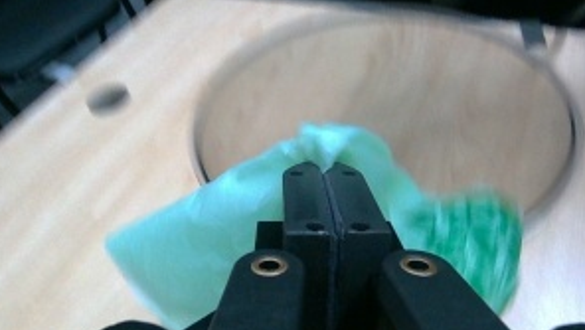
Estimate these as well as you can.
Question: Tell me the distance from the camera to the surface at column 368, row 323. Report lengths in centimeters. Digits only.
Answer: 8.1

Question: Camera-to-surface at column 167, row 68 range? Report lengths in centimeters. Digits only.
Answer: 52.7

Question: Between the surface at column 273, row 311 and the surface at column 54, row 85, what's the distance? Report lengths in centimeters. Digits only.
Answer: 188.3

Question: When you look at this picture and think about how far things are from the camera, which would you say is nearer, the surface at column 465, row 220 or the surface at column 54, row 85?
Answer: surface at column 465, row 220

